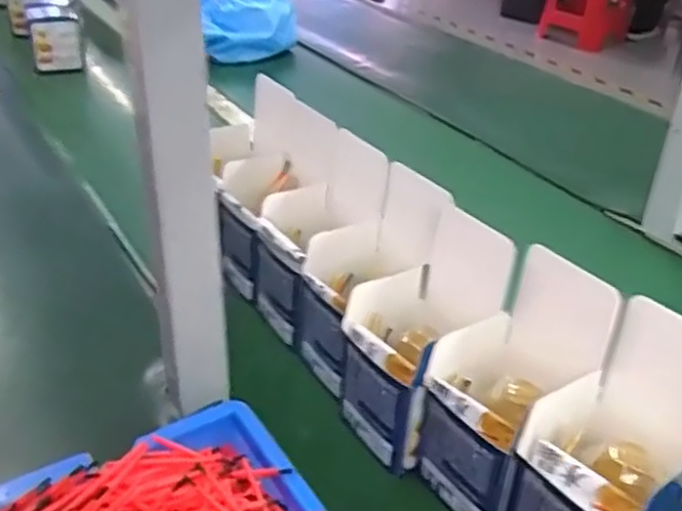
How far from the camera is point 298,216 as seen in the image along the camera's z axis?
2.305ft

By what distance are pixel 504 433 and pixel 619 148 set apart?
0.72m

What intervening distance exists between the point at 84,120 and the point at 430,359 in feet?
3.59

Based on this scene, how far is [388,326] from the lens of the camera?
1.928 ft

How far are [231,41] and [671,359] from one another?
110.4 centimetres

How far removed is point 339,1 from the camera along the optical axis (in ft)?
5.92

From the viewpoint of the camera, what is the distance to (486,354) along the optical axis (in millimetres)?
545

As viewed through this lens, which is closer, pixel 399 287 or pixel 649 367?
pixel 649 367

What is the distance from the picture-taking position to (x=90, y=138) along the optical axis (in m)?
1.42

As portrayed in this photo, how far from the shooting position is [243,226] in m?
0.70

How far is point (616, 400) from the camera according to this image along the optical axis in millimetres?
486

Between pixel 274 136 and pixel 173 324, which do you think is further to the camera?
pixel 274 136

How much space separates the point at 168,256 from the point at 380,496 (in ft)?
0.82

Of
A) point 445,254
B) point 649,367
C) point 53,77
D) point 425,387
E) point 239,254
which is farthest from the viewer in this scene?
point 53,77

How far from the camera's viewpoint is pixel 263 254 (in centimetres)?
69.5

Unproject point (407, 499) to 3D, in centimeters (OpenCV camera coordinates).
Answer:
(5.1, 18.7, 55.6)

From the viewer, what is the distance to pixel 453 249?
22.17 inches

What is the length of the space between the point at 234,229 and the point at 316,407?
0.19 metres

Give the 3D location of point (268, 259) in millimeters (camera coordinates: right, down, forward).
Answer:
(-69, 4, 681)

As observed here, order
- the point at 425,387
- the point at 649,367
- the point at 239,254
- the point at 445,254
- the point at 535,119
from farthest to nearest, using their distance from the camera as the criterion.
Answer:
the point at 535,119 > the point at 239,254 > the point at 445,254 > the point at 425,387 > the point at 649,367

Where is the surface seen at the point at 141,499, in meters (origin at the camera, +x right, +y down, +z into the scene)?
(-0.125, 0.152, 0.452)

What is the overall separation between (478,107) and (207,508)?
0.94 meters

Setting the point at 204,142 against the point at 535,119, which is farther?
the point at 535,119
